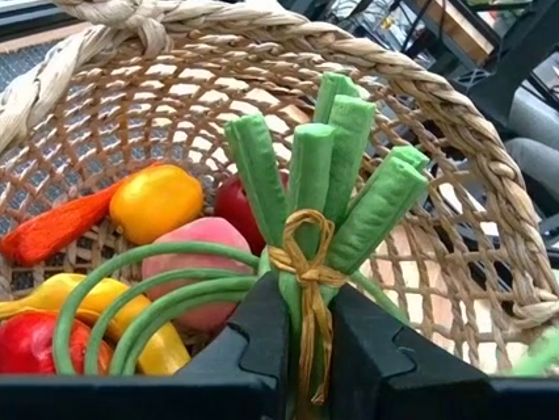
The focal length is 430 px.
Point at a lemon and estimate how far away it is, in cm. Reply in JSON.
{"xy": [156, 198], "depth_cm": 29.3}
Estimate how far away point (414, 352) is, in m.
0.066
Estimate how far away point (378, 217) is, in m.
0.089
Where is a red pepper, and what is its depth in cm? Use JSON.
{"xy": [25, 347], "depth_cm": 20.5}
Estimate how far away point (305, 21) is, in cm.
18.9
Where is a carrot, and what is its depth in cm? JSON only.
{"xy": [63, 229], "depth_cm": 27.3}
